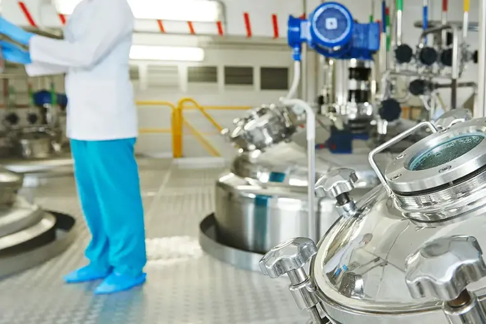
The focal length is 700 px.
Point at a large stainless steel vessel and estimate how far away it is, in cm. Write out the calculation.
Location: (275, 182)
Opposite edges: (218, 235), (366, 147)
Size in the image = √((366 - 218)² + (235 - 147)²) = 172 px
True size ≈ 94.5 cm
Distance = focal length × true size / size in the image = 700 × 94.5 / 172 = 384.6 cm
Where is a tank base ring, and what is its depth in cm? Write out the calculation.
Location: (225, 249)
Opposite edges: (199, 228), (260, 272)
Size in the image = √((260 - 199)² + (272 - 228)²) = 75 px
True size ≈ 41.7 cm
Distance = focal length × true size / size in the image = 700 × 41.7 / 75 = 389.2 cm
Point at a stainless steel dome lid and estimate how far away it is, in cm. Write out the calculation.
Location: (262, 127)
Opposite edges: (228, 138), (297, 117)
Size in the image = √((297 - 228)² + (138 - 117)²) = 72 px
True size ≈ 41.8 cm
Distance = focal length × true size / size in the image = 700 × 41.8 / 72 = 406.4 cm
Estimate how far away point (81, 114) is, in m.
3.45
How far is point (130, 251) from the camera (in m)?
3.51
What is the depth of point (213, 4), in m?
5.09
